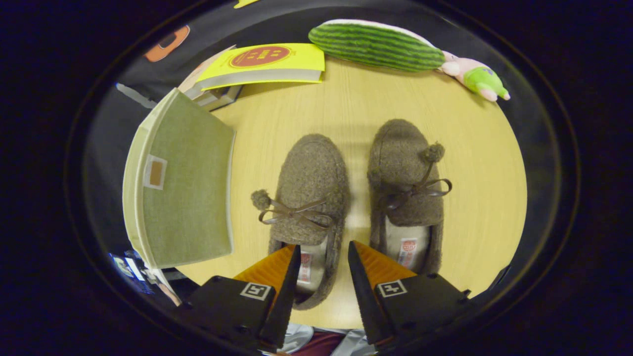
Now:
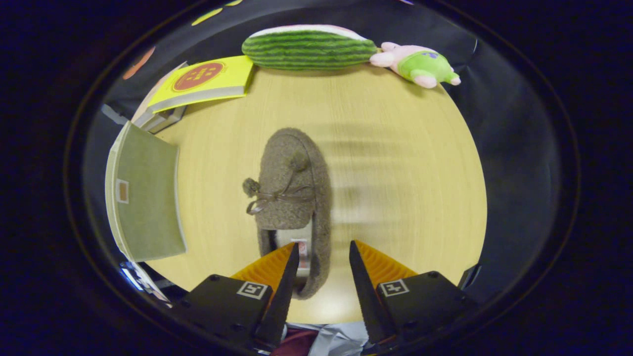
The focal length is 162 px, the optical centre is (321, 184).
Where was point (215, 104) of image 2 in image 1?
[282, 88]
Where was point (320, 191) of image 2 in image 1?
moved
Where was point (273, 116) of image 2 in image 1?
[361, 107]
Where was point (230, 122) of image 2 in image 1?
[306, 108]
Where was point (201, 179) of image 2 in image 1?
[267, 168]
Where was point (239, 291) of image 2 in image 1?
on the gripper
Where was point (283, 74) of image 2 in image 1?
[358, 67]
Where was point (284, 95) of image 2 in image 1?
[367, 87]
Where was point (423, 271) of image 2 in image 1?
[479, 273]
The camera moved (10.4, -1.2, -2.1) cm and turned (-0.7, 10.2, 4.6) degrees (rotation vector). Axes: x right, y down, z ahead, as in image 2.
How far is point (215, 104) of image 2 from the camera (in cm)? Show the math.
In image 1: (282, 88)
Lens distortion: too large to triangulate
Depth ≈ 29.1 cm
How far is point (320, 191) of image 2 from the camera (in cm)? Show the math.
In image 1: it moved, so can't triangulate
Depth ≈ 17.3 cm
